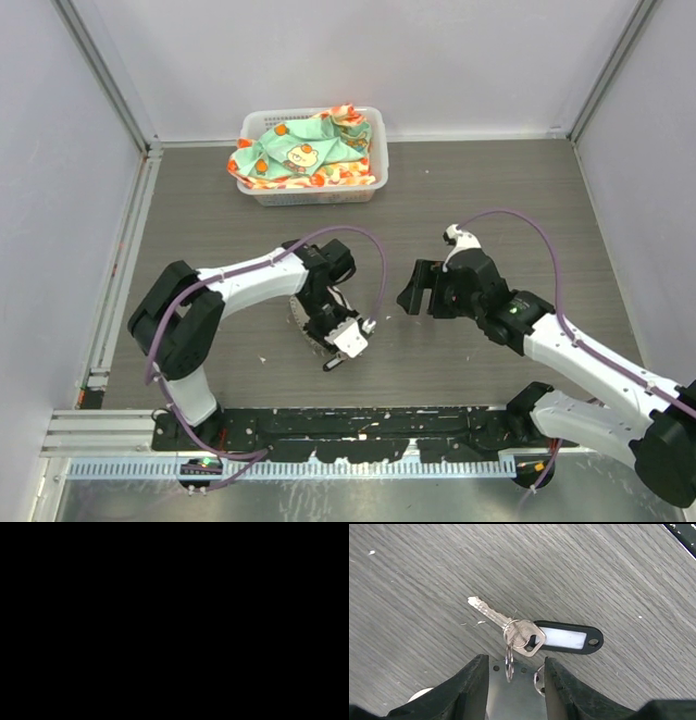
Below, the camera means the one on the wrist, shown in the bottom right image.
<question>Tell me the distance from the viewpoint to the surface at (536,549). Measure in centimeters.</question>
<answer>Looks like 16.5 cm.</answer>
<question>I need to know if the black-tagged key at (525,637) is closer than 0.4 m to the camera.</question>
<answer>yep</answer>
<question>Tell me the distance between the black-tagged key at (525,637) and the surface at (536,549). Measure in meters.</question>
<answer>Close to 0.054 m.</answer>
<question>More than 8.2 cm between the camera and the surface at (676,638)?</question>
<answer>yep</answer>
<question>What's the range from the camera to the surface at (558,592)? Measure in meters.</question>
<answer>The depth is 0.170 m.</answer>
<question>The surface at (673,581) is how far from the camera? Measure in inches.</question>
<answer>About 6.6 in.</answer>
